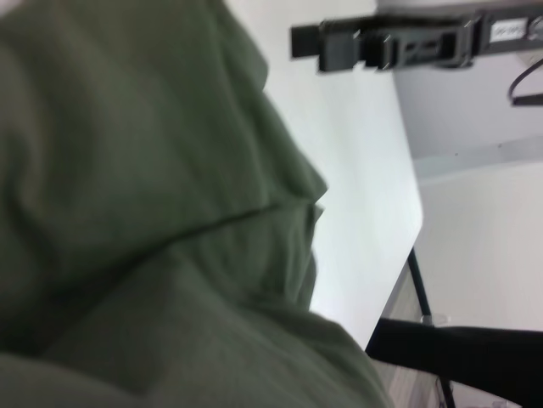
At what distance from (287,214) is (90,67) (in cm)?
16.0

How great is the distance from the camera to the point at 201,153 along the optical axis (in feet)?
0.91

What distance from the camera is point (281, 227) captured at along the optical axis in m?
0.33

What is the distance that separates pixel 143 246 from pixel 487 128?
22.63 inches

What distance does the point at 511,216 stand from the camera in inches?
95.76

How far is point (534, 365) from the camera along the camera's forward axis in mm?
1194

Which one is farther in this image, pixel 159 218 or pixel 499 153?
pixel 499 153

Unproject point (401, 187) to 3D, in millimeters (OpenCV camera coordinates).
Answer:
(169, -25, 645)

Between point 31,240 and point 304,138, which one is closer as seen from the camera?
point 31,240

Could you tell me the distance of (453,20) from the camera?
0.25 meters

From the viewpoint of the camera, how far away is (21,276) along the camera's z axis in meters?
0.19

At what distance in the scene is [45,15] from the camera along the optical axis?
0.21 m

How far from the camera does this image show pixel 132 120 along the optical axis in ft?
0.78

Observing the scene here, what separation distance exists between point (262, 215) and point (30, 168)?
14.5 centimetres

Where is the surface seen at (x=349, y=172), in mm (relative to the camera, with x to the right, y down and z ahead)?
(81, -33, 502)

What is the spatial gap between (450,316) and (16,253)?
2.92 meters

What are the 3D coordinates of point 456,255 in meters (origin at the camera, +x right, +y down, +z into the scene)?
(0.971, 0.245, 2.656)

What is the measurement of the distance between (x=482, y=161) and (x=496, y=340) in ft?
2.37

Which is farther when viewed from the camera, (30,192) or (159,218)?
(159,218)

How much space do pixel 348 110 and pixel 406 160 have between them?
0.627ft

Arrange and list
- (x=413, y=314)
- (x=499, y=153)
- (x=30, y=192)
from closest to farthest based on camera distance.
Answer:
(x=30, y=192), (x=499, y=153), (x=413, y=314)

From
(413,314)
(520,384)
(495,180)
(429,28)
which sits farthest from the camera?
(413,314)

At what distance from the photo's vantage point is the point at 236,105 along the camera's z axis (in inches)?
11.83
